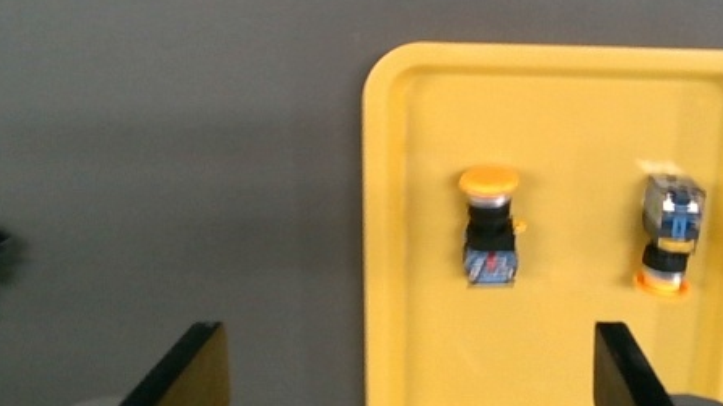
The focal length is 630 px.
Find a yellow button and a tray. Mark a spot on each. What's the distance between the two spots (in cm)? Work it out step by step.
Yellow button: at (484, 181), depth ≈ 41.8 cm
Tray: at (479, 372), depth ≈ 47.4 cm
Gap across the image ≈ 15.0 cm
Depth gap = 47.4 − 41.8 = 5.6 cm
Distance = √(gap across the image² + depth gap²) = √(15.0² + 5.6²) = 16.0 cm
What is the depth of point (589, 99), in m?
0.426
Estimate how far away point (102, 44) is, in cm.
42.6
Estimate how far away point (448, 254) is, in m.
0.452
